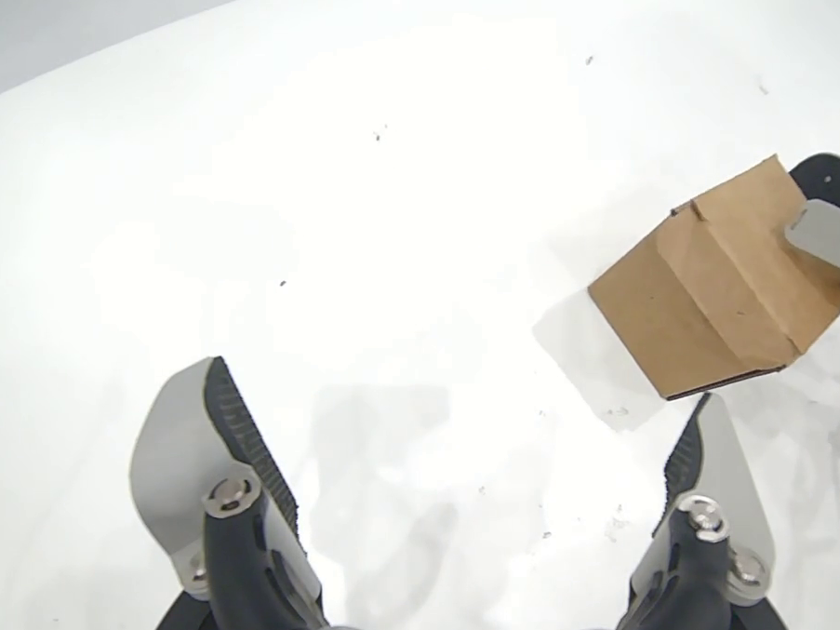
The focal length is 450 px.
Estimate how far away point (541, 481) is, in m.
0.237
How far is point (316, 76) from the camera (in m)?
0.273
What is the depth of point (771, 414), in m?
0.276
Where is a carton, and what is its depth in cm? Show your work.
Position in the image: (705, 307)
Edges: (674, 208), (772, 371)
Size in pixels = √((772 - 674)² + (371 - 208)²) = 190 px
Physical size ≈ 8.8 cm
Distance = focal length · physical size / size in pixels = 450 · 8.8 / 190 = 20.8 cm
